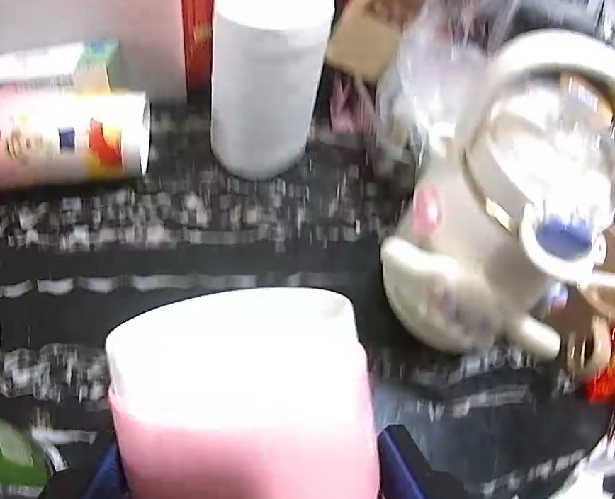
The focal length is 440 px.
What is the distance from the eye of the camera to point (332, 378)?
8.7cm

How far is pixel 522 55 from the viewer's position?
0.146 m

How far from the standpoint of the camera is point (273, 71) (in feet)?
0.851

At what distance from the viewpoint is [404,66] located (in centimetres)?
26.1

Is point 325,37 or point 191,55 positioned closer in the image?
point 325,37

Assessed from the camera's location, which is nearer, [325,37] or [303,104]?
[325,37]

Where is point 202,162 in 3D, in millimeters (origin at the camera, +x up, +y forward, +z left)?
(72, 341, 83)

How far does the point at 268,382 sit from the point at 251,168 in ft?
0.883

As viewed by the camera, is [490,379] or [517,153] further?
[490,379]

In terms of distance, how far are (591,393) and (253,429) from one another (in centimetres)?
31.8

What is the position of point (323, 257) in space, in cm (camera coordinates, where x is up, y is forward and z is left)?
(-0.6, 30.9, -1.1)

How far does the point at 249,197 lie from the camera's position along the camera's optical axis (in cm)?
32.9

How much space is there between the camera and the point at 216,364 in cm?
8.3

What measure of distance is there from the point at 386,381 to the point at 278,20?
0.233 metres

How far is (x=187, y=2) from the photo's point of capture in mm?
298

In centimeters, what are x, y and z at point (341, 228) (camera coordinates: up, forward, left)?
(1.6, 32.6, -2.6)

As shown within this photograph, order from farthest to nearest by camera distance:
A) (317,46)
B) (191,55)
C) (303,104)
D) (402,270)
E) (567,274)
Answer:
(191,55)
(303,104)
(317,46)
(402,270)
(567,274)

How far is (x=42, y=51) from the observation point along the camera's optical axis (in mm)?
293

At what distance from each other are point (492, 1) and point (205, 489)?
450 millimetres

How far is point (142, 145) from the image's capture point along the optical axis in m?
0.315

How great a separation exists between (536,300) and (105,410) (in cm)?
25.0

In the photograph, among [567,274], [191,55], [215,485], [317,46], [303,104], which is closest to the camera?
[215,485]

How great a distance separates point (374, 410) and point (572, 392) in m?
0.174
